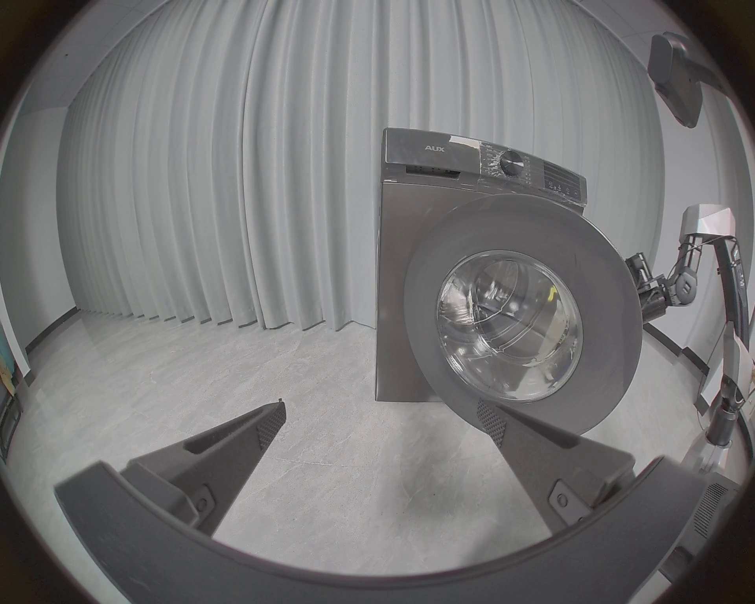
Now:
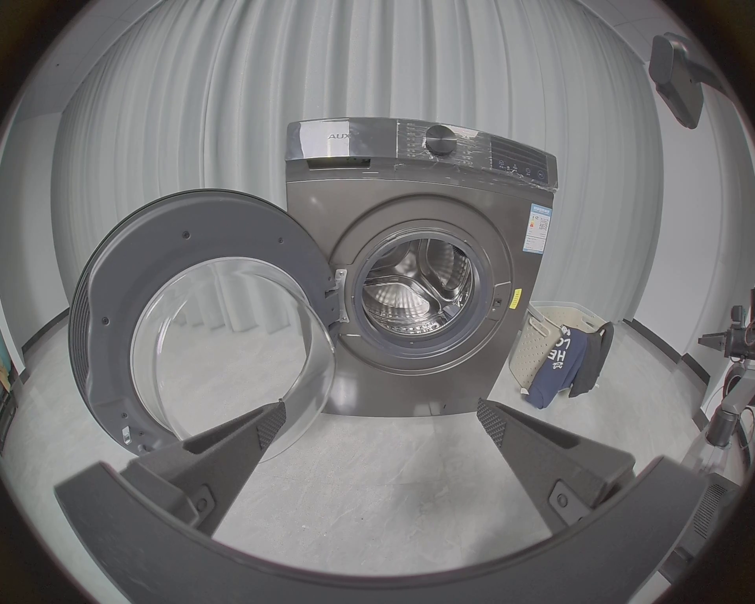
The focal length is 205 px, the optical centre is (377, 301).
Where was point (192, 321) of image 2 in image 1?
[218, 318]
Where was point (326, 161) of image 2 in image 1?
[424, 168]
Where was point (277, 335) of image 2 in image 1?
[312, 331]
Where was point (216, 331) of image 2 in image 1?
[245, 328]
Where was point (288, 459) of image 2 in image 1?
[352, 448]
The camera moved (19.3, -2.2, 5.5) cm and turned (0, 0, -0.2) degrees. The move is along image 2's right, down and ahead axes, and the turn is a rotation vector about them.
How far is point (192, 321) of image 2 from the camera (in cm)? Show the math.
Match in image 1: (218, 318)
Lens distortion: too large to triangulate
Estimated depth ≈ 105.0 cm
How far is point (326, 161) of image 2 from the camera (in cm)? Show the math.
Match in image 1: (424, 168)
Lens distortion: too large to triangulate
Estimated depth ≈ 33.5 cm
